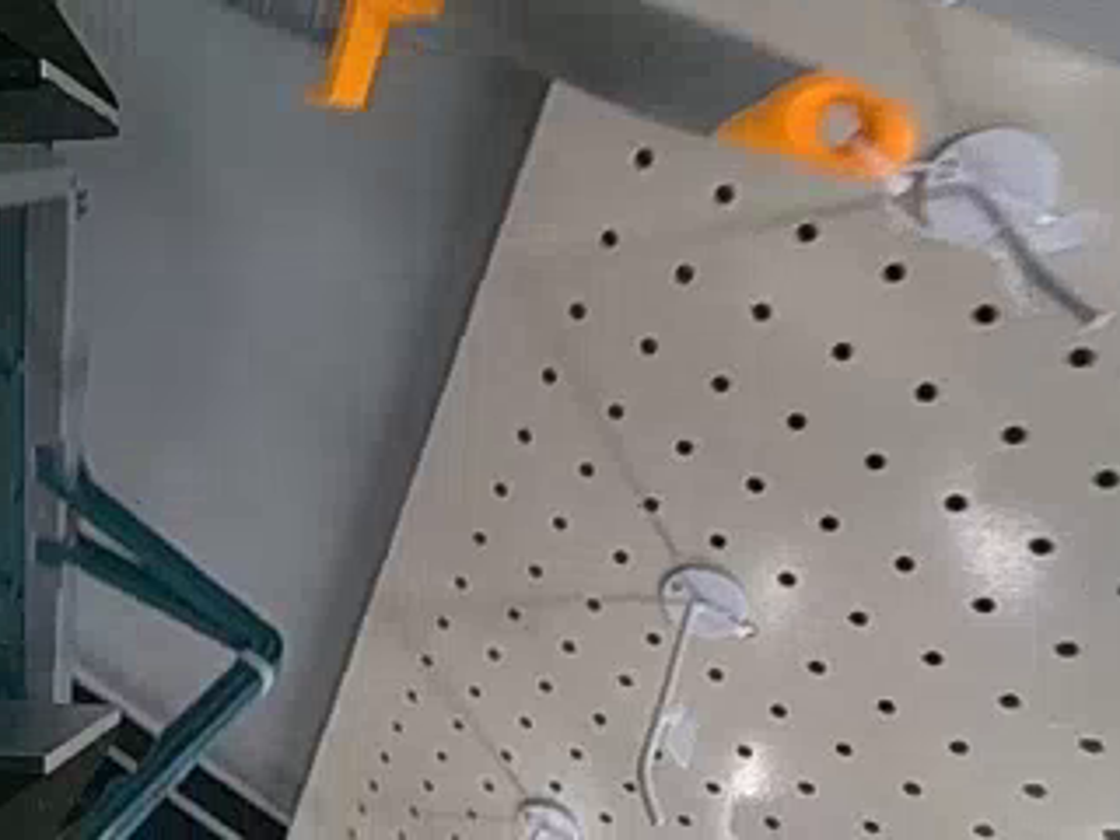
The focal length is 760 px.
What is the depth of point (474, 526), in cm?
33.8
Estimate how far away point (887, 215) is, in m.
0.227
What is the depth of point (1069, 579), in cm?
24.6
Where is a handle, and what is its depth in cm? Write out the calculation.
Position in the image: (778, 127)
Edge pixels: (760, 102), (915, 148)
Span in pixels = √((915 − 760)² + (148 − 102)²) = 162 px
True span ≈ 3.6 cm
Distance from the camera = focal length × true span ÷ span in pixels = 760 × 3.6 ÷ 162 = 16.9 cm
